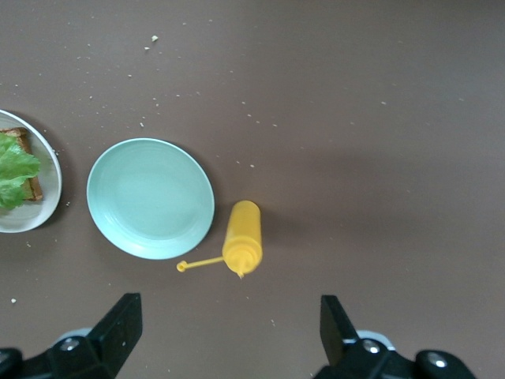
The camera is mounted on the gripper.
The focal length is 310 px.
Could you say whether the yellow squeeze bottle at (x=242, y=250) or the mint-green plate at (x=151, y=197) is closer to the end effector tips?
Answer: yellow squeeze bottle
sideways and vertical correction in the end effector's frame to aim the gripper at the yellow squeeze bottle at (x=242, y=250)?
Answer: left by 0.2 cm, then down by 3.5 cm
